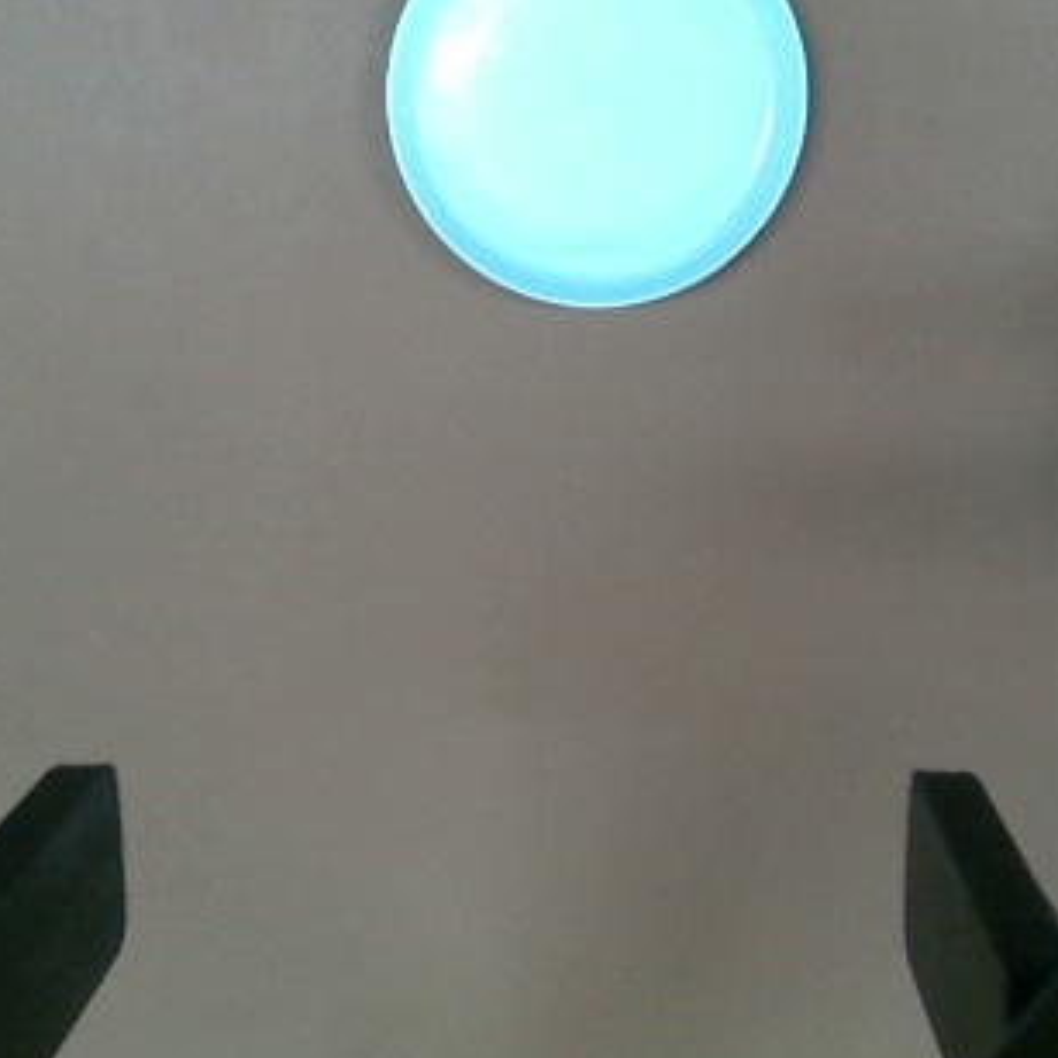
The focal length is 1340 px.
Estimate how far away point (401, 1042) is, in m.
0.68
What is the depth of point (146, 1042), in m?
0.69
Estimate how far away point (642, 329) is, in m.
0.62
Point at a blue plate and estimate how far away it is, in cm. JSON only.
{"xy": [597, 77], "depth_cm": 59.9}
